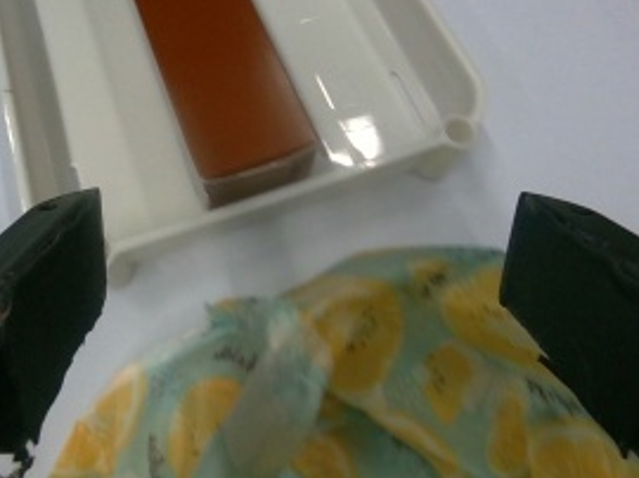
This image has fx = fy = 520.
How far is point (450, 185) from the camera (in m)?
0.257
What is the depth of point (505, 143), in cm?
26.8
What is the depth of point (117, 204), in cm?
24.6
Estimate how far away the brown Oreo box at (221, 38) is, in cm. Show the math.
Real span ≈ 4.7 cm
Opposite edges: (156, 62), (261, 24)
Span in the image = √((261 − 156)² + (62 − 24)²) = 112 px
Distance from the camera = focal length × real span ÷ span in the image = 520 × 4.7 ÷ 112 = 21.8 cm
